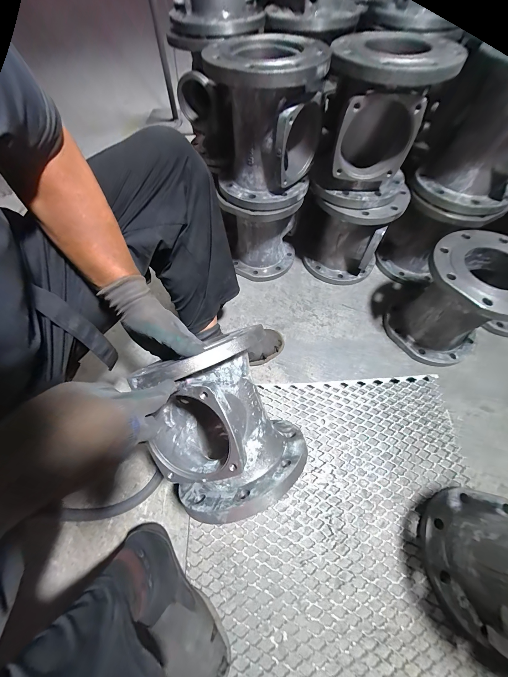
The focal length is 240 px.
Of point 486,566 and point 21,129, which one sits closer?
point 21,129

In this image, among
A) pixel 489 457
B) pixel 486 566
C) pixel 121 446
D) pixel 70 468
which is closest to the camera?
pixel 70 468

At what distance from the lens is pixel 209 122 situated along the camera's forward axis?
666 mm

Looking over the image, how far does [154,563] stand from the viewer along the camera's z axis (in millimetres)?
409

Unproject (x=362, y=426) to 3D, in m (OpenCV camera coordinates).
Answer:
(0.268, 0.217, 0.600)

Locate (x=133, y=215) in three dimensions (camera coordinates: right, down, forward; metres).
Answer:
(-0.180, -0.184, 0.366)

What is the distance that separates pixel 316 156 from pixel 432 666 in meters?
1.113

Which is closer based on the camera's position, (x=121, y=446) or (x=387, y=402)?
(x=121, y=446)

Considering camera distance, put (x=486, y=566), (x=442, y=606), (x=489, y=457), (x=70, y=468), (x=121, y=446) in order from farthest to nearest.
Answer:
(x=489, y=457) > (x=442, y=606) > (x=486, y=566) > (x=121, y=446) > (x=70, y=468)

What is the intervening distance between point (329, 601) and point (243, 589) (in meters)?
0.161

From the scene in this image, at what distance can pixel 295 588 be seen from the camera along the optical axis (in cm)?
46.1

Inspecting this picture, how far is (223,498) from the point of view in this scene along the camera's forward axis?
0.376 metres

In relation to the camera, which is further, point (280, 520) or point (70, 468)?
point (280, 520)

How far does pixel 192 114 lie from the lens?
642 millimetres

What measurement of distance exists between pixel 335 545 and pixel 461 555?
0.709 feet

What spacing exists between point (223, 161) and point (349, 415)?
79.5 cm

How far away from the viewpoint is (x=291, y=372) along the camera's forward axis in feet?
2.225

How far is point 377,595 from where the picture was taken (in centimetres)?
45.3

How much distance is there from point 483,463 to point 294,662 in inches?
21.52

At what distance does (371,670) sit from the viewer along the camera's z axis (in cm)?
41.3

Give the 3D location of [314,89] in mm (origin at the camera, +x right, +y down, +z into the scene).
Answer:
(127, -525, 514)

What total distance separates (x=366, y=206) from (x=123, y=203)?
0.558 m

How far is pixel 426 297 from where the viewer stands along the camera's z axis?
2.015 ft
